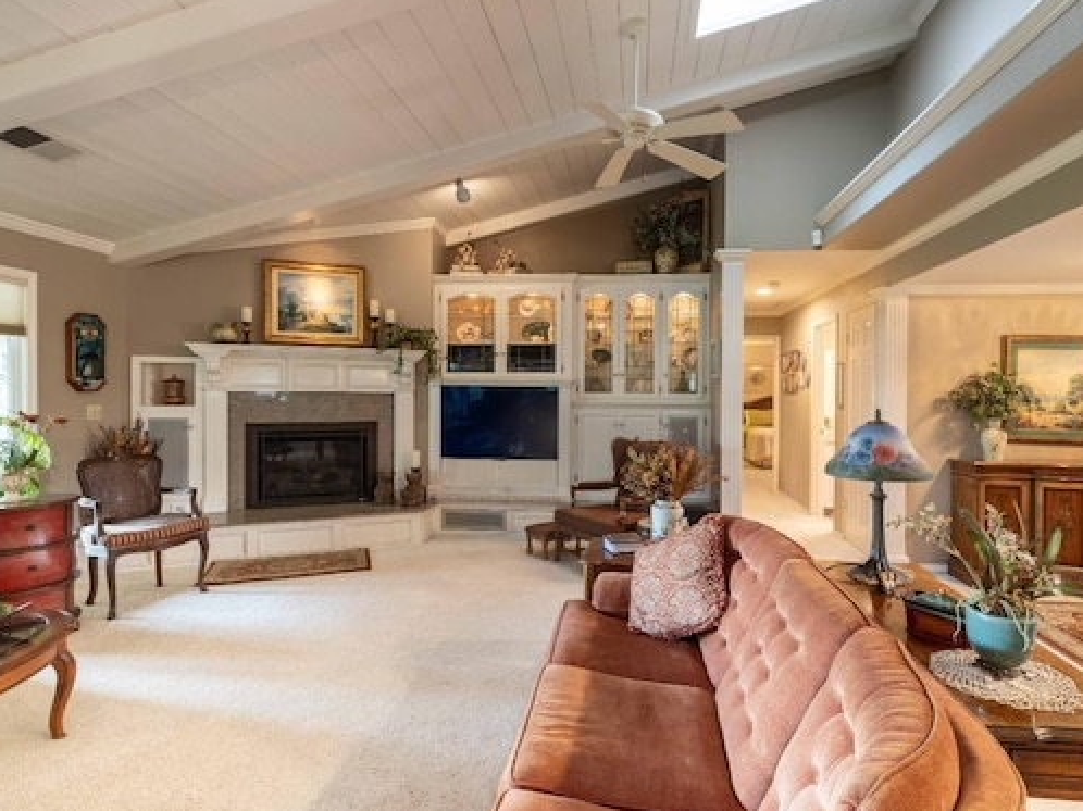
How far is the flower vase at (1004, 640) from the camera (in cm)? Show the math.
Endpoints: (965, 633), (1036, 633)
True size: about 17.7 cm
Apparent size = 1036 - 965 = 71 px
Focal length: about 610 px
Distance from the camera = focal length * true size / apparent size = 610 * 17.7 / 71 = 152.1 cm
